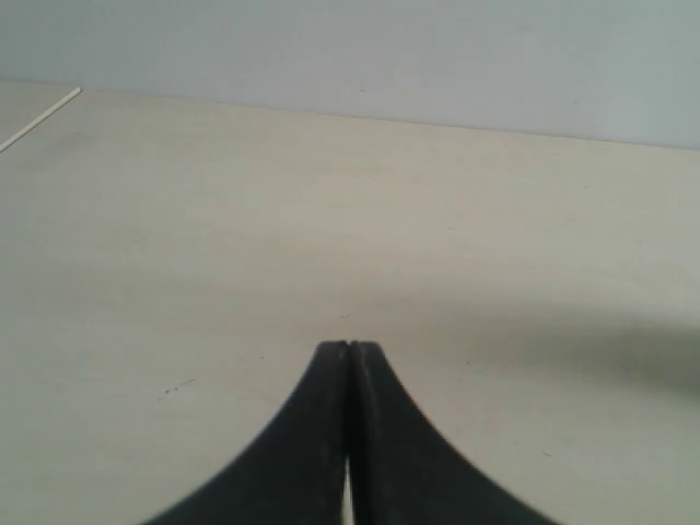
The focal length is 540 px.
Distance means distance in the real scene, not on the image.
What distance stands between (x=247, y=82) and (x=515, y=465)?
50.9cm

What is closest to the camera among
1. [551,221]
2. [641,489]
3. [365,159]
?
[641,489]

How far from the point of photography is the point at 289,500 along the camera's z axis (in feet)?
0.20

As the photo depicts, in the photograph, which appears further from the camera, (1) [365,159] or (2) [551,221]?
(1) [365,159]

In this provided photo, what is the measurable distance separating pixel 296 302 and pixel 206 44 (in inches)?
14.77

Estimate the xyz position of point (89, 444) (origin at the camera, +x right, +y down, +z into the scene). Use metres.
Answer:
(-0.137, 0.109, 0.288)

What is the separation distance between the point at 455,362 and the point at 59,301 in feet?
0.89

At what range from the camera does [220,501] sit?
6.1cm

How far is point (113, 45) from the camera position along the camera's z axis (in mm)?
628

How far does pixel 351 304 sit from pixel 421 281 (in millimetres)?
62

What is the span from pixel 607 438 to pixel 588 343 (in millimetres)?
76

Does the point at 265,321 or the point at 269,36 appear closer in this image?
the point at 265,321

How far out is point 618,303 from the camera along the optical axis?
0.41m

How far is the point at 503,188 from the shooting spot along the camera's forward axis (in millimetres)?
540

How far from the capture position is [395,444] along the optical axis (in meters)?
0.08

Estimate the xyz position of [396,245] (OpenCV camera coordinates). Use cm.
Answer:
(4.1, 0.6, 45.1)

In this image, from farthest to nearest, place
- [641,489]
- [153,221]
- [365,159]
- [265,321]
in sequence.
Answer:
1. [365,159]
2. [153,221]
3. [265,321]
4. [641,489]

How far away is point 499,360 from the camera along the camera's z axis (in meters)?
0.36

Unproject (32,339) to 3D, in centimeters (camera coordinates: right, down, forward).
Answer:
(-19.9, 6.4, 34.3)

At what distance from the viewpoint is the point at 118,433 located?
294mm

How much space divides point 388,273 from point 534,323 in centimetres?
11.1

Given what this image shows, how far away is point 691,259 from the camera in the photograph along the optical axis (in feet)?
1.52

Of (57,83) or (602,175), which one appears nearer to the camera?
(602,175)
